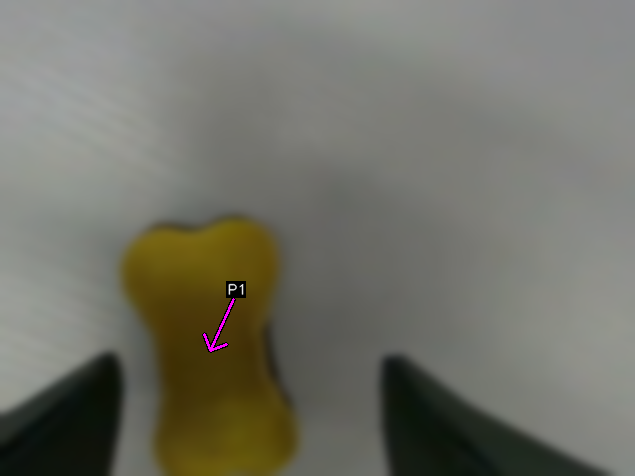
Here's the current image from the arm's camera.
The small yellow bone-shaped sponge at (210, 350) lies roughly two centimetres from the fingertips.
